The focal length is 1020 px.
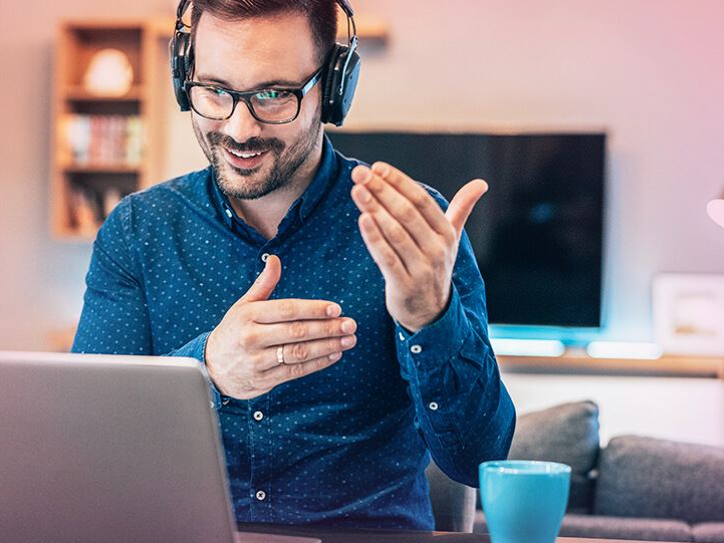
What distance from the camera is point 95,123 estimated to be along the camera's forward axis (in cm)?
438

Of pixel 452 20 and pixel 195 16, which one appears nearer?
pixel 195 16

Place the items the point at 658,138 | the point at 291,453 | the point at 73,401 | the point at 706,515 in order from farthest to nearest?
1. the point at 658,138
2. the point at 706,515
3. the point at 291,453
4. the point at 73,401

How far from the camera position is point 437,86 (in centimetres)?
447

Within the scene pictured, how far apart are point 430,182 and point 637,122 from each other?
923mm

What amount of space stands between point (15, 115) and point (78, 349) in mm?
3667

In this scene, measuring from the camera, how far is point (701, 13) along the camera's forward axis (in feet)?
14.1

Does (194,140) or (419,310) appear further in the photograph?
(194,140)

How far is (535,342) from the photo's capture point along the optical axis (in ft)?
14.2

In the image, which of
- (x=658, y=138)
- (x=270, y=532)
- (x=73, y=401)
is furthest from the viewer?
(x=658, y=138)

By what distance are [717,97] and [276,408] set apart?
350 centimetres

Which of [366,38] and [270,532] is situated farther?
[366,38]

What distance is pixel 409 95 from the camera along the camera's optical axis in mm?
4486

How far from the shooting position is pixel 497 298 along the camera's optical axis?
428 centimetres

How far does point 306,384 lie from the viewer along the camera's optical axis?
4.34ft

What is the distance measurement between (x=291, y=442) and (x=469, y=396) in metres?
0.29

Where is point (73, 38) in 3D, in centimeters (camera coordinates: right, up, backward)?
(-127, 102, -451)

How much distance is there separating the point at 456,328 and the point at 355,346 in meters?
0.29

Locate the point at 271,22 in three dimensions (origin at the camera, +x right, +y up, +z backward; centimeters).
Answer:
(-12, 33, -135)

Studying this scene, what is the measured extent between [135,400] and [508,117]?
387 cm

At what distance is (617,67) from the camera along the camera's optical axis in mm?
4335

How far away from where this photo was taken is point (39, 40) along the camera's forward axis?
471cm

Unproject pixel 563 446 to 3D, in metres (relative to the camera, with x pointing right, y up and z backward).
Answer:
(0.36, -0.31, -1.81)
